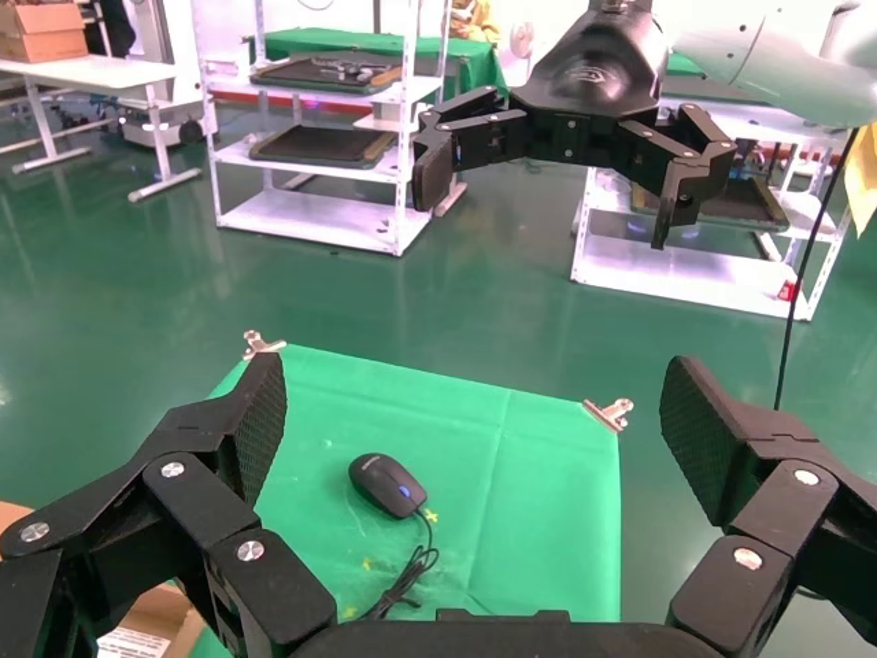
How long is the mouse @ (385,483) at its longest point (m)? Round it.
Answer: 0.10
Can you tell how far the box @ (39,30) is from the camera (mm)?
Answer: 2999
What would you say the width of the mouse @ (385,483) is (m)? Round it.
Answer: 0.06
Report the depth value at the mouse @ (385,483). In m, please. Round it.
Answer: 0.71
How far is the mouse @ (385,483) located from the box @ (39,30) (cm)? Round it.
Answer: 349
